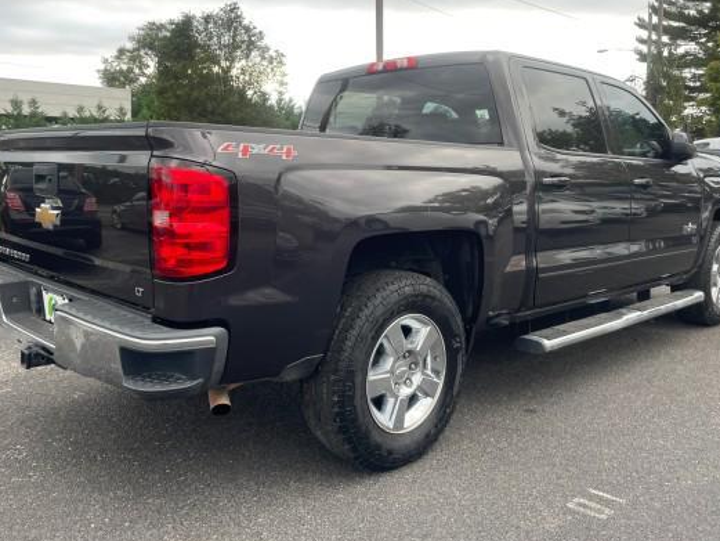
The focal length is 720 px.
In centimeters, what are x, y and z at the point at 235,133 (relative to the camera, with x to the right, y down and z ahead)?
(-44, -48, 249)

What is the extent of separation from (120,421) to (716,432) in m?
2.93

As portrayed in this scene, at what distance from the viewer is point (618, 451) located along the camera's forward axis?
330 centimetres

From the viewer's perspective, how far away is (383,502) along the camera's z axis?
2.83m

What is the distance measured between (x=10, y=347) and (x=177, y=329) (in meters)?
3.00

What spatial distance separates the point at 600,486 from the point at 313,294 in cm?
142

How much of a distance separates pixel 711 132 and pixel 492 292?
130 ft

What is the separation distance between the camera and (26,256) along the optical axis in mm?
3283

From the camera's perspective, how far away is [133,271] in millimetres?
2609

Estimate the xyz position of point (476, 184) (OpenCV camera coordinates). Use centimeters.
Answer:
(54, -40, 333)

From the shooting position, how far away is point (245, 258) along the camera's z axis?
250cm

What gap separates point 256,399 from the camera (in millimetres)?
3950

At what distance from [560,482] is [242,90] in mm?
54570

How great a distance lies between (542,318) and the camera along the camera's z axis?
4.57m

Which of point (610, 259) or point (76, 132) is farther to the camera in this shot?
point (610, 259)

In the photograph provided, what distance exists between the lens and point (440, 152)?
3.21 meters

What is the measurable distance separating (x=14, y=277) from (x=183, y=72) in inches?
2052

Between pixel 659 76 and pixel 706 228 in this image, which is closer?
pixel 706 228

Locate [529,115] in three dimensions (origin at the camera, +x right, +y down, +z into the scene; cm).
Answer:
(90, -82, 380)

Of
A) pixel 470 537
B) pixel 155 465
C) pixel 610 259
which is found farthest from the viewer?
pixel 610 259

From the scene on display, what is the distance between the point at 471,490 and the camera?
9.59 feet

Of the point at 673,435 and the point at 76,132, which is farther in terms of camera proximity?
the point at 673,435

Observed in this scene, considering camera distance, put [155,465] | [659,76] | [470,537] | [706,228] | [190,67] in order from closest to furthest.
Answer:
[470,537]
[155,465]
[706,228]
[659,76]
[190,67]
